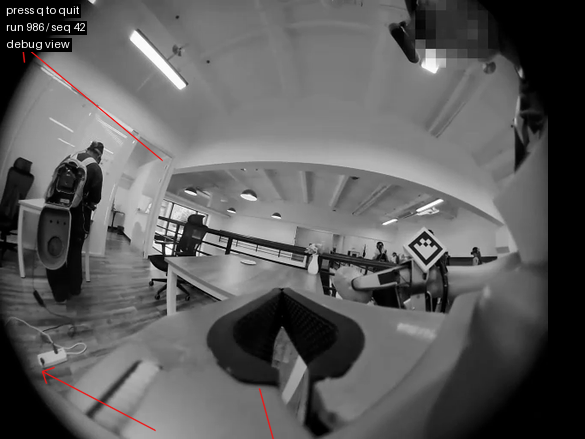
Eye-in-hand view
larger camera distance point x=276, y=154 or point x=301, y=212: point x=301, y=212
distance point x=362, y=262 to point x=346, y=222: 532 centimeters
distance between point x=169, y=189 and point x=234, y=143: 491 centimeters
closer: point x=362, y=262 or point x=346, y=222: point x=362, y=262
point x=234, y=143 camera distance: 223 centimeters
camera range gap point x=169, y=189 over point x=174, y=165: 231 centimeters
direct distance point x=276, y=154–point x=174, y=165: 266 centimeters
